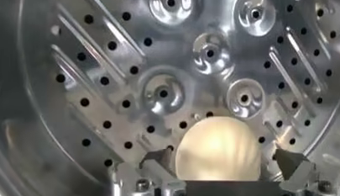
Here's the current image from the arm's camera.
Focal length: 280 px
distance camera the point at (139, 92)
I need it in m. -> Maybe 0.223m.
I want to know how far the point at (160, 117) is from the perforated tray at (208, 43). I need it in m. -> Best guess: 0.072m.
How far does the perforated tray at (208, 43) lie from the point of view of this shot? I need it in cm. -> Its depth is about 22.1cm.
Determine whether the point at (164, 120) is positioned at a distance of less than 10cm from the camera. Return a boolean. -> false
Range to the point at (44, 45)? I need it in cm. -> About 20.4cm from the camera.
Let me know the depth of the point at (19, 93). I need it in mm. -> Somewhere near 196mm.
